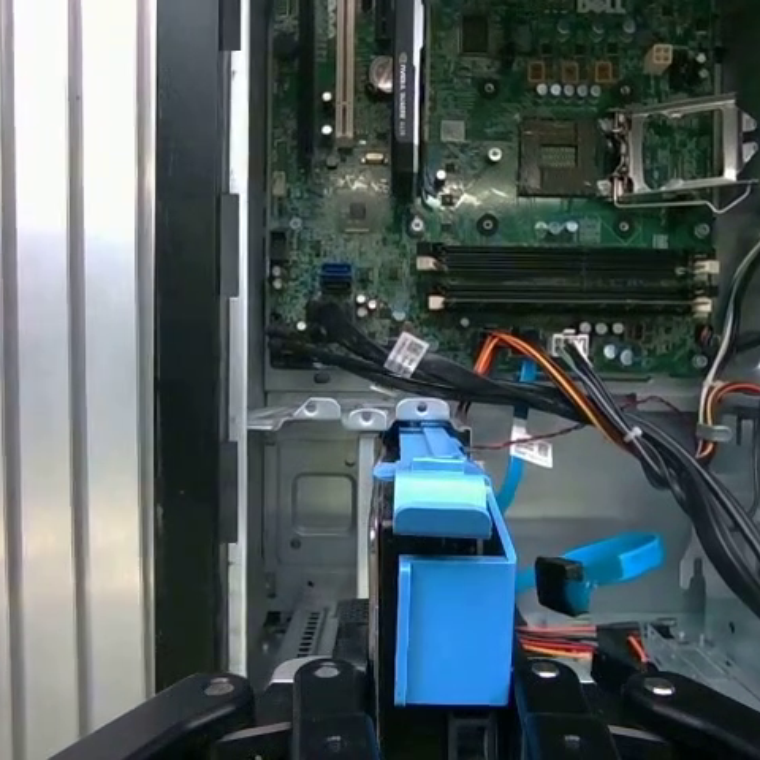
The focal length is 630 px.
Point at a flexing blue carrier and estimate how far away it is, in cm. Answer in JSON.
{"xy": [456, 597], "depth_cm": 11.1}
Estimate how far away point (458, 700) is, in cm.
11.2
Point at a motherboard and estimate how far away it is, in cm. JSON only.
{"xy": [448, 173], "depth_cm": 34.3}
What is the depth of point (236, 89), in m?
0.192
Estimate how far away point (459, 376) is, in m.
0.278
